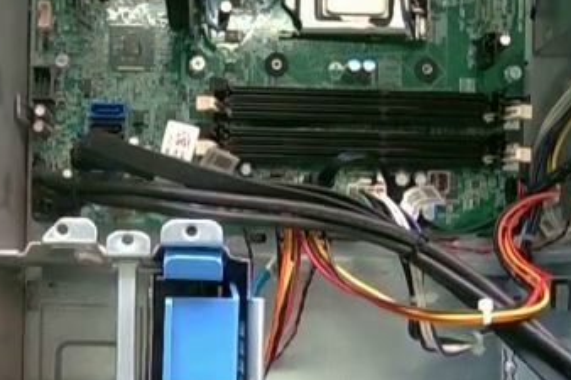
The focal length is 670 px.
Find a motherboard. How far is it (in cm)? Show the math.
Location: (296, 27)
Edge pixels: (32, 43), (524, 53)
Apparent size = √((524 - 32)² + (53 - 43)²) = 492 px
Real size ≈ 24.4 cm
Depth = focal length × real size / apparent size = 670 × 24.4 / 492 = 33.2 cm
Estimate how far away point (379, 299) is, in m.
0.26
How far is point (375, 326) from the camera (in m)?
0.35
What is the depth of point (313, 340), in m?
0.35
